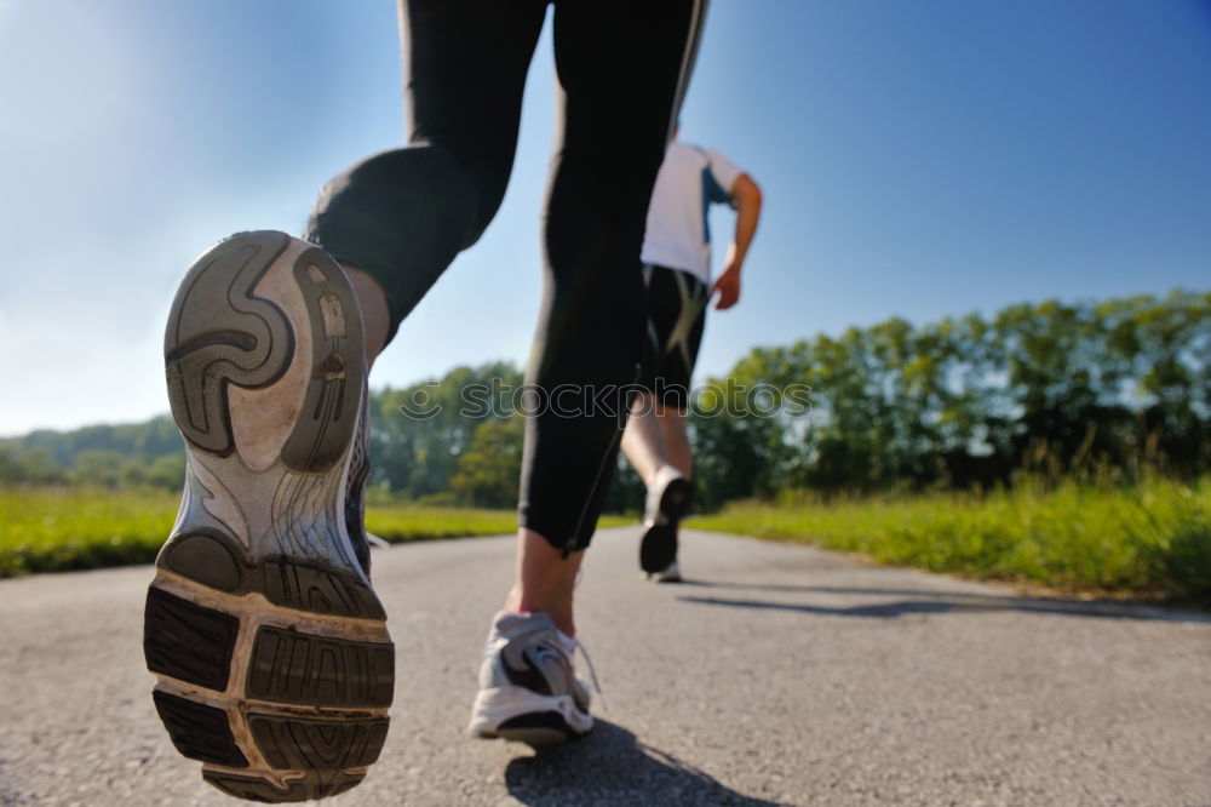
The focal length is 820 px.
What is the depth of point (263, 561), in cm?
77.8
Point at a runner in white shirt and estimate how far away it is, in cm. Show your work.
Position in the image: (681, 327)
Opposite edges: (648, 571), (706, 149)
Size in pixels = √((706 − 648)² + (571 − 149)²) = 426 px
Actual size ≈ 138.6 cm
Distance = focal length × actual size ÷ size in pixels = 820 × 138.6 ÷ 426 = 266.8 cm
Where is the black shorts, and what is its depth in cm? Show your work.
Position in the image: (673, 332)
Opposite edges: (670, 405), (676, 269)
Size in pixels = √((676 − 670)² + (405 − 269)²) = 136 px
Actual size ≈ 44.2 cm
Distance = focal length × actual size ÷ size in pixels = 820 × 44.2 ÷ 136 = 266.5 cm
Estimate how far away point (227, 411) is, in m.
0.805
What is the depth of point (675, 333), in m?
2.666
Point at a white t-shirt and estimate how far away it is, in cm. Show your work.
Position in the image: (686, 207)
Opposite edges: (671, 268), (700, 148)
Size in pixels = √((700 − 671)² + (268 − 148)²) = 123 px
Actual size ≈ 42.1 cm
Distance = focal length × actual size ÷ size in pixels = 820 × 42.1 ÷ 123 = 280.7 cm
